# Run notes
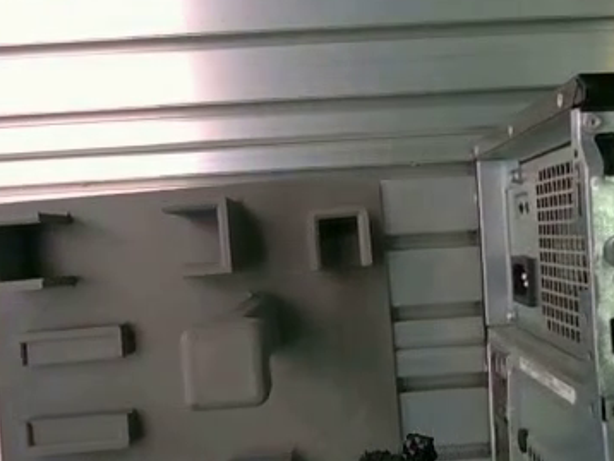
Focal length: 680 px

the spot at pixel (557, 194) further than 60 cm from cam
no
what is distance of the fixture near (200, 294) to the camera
37.5 cm
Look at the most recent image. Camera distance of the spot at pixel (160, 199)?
37.7 cm
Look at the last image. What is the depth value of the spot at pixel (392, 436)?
37.3 cm
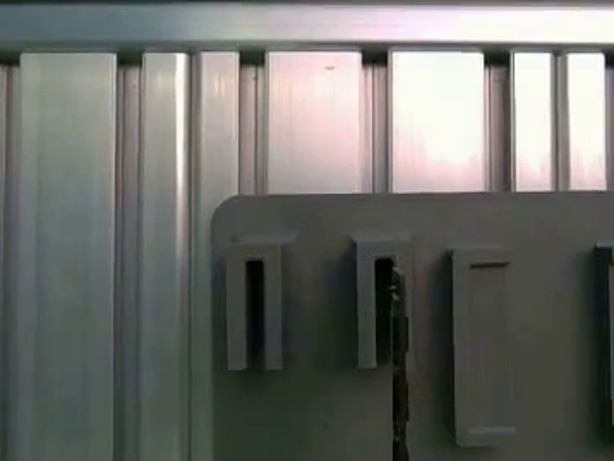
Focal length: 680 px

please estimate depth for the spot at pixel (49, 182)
22.2 cm
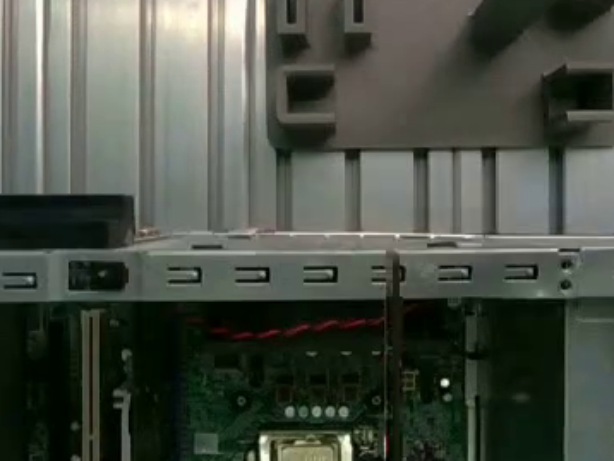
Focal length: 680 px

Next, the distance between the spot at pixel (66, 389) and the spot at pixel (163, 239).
12.0 cm
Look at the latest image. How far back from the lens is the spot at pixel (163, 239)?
32.4 cm
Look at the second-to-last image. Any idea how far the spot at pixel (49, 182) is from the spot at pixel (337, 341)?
10.5 cm
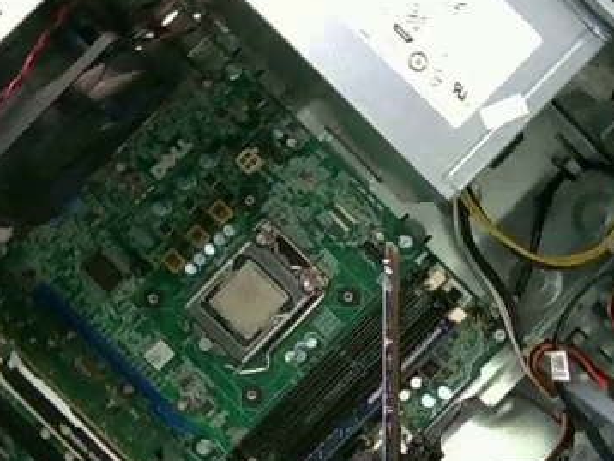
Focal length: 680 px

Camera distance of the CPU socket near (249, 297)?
36.8 cm
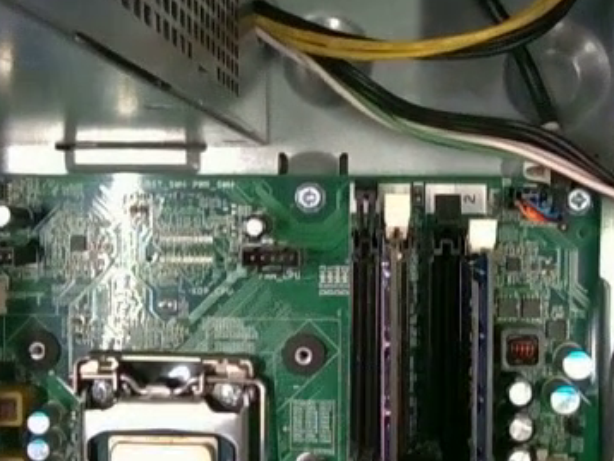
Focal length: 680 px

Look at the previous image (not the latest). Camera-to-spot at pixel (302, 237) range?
37.2 cm
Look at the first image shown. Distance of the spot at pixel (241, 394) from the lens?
23.6 cm
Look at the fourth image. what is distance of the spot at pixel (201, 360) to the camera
37.6 cm
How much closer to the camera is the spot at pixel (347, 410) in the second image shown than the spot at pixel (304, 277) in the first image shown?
16.5 cm
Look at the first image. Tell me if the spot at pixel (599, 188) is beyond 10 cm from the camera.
yes
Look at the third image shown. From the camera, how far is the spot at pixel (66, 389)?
38.1 cm
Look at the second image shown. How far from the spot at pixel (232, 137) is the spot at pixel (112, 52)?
4.8 cm
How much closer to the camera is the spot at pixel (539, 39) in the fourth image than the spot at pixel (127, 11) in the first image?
16.3 cm
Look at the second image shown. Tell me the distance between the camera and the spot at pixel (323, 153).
21.7 cm
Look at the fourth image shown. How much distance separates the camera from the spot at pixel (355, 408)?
36.4 cm
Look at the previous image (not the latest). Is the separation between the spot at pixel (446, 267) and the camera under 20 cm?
no
